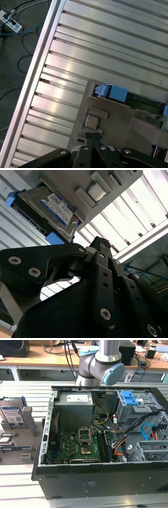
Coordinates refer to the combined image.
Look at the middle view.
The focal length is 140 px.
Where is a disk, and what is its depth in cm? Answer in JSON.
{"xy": [52, 207], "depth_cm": 24.9}
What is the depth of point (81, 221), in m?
0.32
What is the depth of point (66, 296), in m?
0.07
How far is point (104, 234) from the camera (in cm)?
38.3
